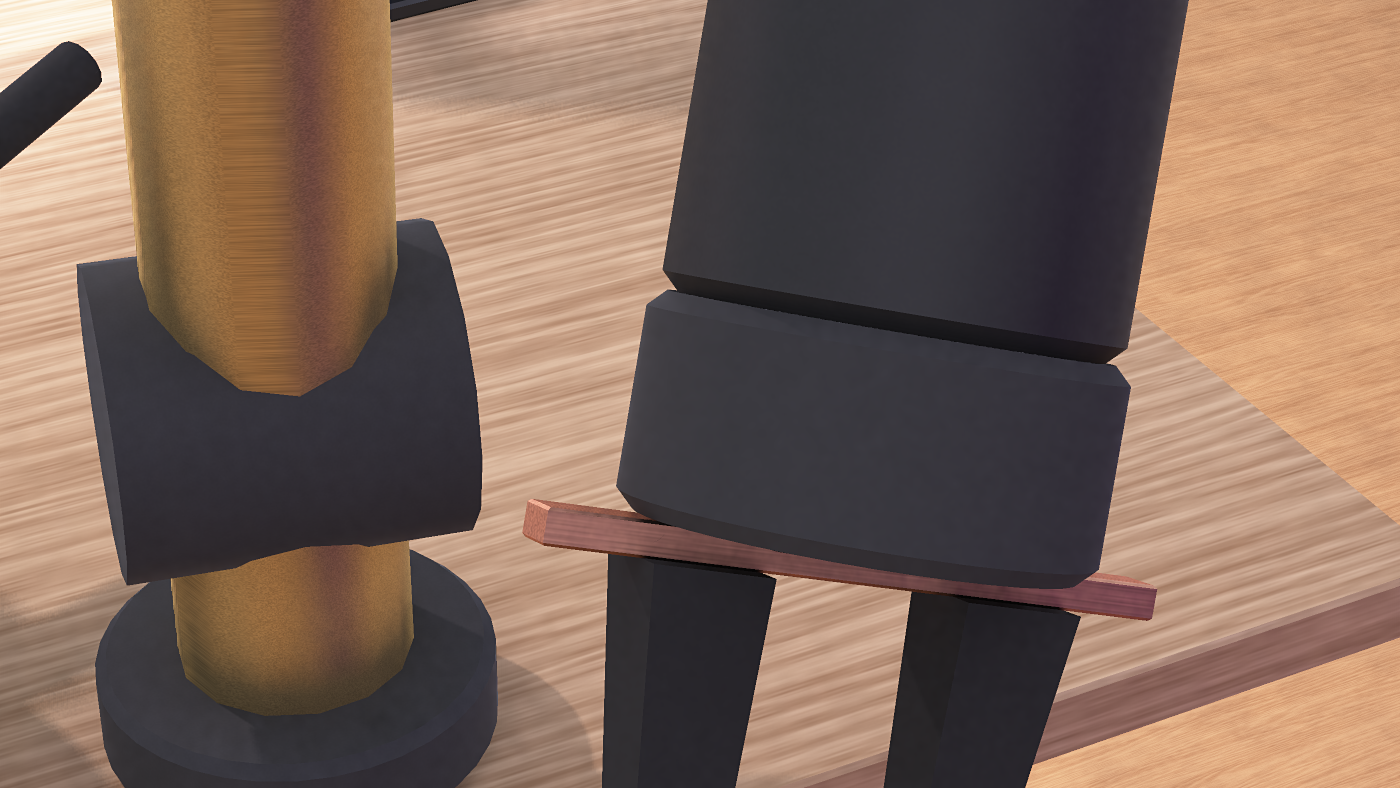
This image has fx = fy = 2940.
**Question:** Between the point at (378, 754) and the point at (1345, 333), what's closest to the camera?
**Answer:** the point at (378, 754)

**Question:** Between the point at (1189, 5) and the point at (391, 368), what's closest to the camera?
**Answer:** the point at (391, 368)

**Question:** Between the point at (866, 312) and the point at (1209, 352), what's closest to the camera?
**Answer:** the point at (866, 312)

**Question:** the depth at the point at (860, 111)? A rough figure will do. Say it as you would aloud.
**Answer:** four hundred thirty-three millimetres

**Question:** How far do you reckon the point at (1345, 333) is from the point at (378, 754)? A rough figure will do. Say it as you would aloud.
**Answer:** one thousand nine hundred eighty-seven millimetres

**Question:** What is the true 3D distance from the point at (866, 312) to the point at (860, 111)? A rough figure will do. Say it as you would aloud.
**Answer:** thirty millimetres

